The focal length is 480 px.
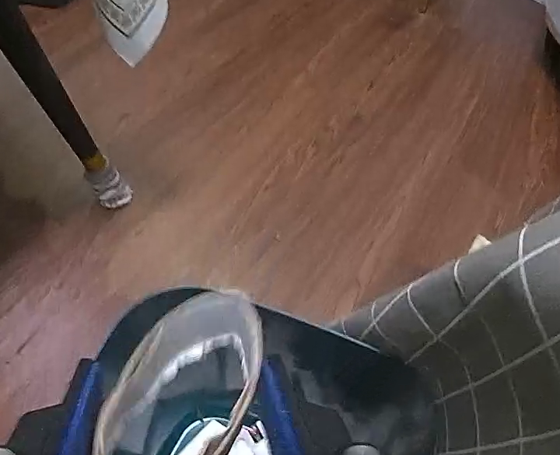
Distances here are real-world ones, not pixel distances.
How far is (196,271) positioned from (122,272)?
10.3 centimetres

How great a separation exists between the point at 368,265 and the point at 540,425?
1.691 feet

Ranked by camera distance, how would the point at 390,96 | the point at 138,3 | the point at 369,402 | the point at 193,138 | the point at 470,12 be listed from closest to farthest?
1. the point at 369,402
2. the point at 138,3
3. the point at 193,138
4. the point at 390,96
5. the point at 470,12

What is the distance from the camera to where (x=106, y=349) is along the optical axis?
11.12 inches

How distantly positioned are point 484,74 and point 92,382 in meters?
1.077

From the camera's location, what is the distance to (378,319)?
0.901 ft

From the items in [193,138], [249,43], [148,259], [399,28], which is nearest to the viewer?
[148,259]

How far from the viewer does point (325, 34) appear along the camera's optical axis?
3.275 ft

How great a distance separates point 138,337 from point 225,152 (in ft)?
1.641

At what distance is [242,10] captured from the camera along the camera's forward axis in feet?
3.430

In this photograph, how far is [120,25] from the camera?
402 millimetres

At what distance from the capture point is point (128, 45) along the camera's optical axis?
1.372ft

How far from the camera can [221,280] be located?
2.096ft

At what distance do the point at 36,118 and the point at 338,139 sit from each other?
0.558 m

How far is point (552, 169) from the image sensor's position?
0.820m

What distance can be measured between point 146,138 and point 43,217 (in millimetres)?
221

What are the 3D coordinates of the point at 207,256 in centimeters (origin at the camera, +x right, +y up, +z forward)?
(-10.1, -4.0, 65.9)

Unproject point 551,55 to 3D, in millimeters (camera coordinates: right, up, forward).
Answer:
(742, 445, 1060)

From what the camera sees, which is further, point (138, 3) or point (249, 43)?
point (249, 43)

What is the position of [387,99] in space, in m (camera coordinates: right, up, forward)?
(0.212, 0.240, 0.879)

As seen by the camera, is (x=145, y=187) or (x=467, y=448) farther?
(x=145, y=187)

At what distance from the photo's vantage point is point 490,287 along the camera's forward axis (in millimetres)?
181

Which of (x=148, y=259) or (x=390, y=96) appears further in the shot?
(x=390, y=96)
